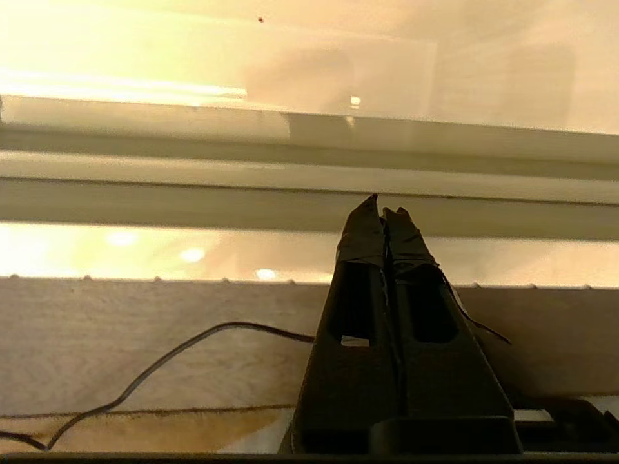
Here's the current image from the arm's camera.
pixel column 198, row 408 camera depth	65.1 cm
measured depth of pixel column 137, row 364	62.7 cm
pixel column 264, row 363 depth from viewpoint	63.1 cm
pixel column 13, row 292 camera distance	58.5 cm
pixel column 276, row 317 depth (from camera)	60.8 cm
